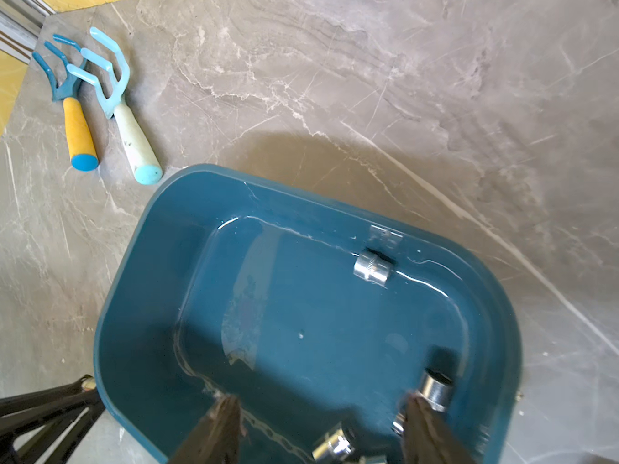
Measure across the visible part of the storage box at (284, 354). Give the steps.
Physical size ≈ 24.2 cm
Endpoints: (106, 301), (509, 423)
Size in the image = √((509 − 106)² + (423 − 301)²) = 421 px
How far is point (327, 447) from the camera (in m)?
0.196
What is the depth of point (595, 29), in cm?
20.8
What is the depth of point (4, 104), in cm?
47.7
